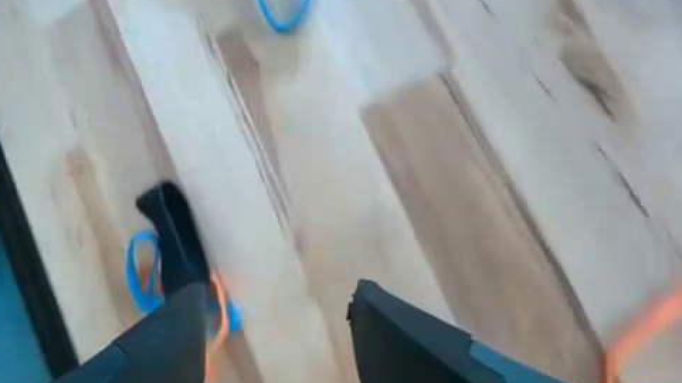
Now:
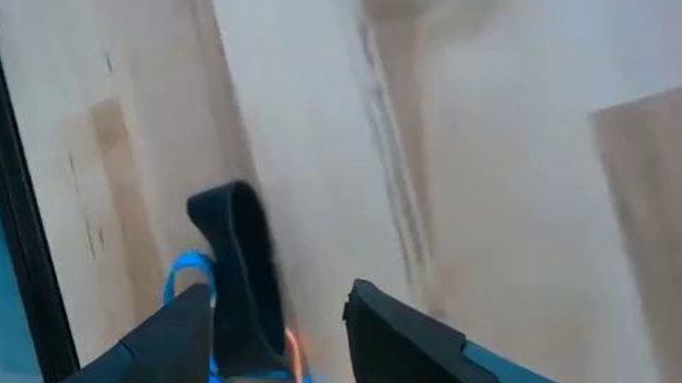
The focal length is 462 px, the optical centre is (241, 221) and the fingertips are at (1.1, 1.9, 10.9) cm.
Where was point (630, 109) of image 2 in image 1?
[379, 106]
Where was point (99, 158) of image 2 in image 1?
[74, 187]
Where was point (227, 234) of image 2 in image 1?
[164, 216]
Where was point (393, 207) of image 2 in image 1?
[264, 183]
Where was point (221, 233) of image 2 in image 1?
[160, 216]
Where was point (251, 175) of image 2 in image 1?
[173, 174]
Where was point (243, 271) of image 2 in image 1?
[176, 239]
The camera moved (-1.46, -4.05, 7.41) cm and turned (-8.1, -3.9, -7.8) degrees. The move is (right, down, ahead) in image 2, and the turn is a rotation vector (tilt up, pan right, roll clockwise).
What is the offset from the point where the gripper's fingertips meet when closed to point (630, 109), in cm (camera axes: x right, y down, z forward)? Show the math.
Match in image 1: (379, 106)
Lens distortion: small
Corrected for the turn = (379, 106) rotated by (8.1, 3.9, 7.8) degrees = (441, 54)
Disparity in x = 441 - 630 = -189 px
Pixels from centre = 441 - 241 = 200 px
Depth = (focal length * move right - pixels from centre * move ahead) / disparity = (462 * (-1.46) - 200 * 7.41) / (-189) = (-674.52 - 1482) / (-189) = -2156.52 / (-189) = 11.4 cm
Right of the camera = (x - centre x) * depth / focal length = (630 - 241) * 11.4 / 462 = 9.6 cm
Down from the camera = (y - centre y) * depth / focal length = (109 - 221) * 11.4 / 462 = -2.8 cm
From the fingertips = (right, down, depth) - fingertips = (9.6, -2.8, 11.4) - (1.1, 1.9, 10.9) = (8.5, -4.7, 0.5) cm
Between the fingers? no
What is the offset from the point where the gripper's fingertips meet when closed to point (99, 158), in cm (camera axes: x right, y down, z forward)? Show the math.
Match in image 1: (74, 187)
Lens distortion: small
Corrected for the turn = (74, 187) rotated by (8.1, 3.9, 7.8) degrees = (116, 101)
Disparity in y = 101 - 158 = -57 px
Pixels from centre = 101 - 221 = -120 px
Depth = (focal length * move down - pixels from centre * move ahead) / disparity = (462 * (-4.05) - (-120) * 7.41) / (-57) = (-1871.1 - (-889.2)) / (-57) = -981.9 / (-57) = 17.2 cm
Right of the camera = (x - centre x) * depth / focal length = (99 - 241) * 17.2 / 462 = -5.3 cm
Down from the camera = (y - centre y) * depth / focal length = (158 - 221) * 17.2 / 462 = -2.3 cm
From the fingertips = (right, down, depth) - fingertips = (-5.3, -2.3, 17.2) - (1.1, 1.9, 10.9) = (-6.4, -4.2, 6.3) cm
Between the fingers? no
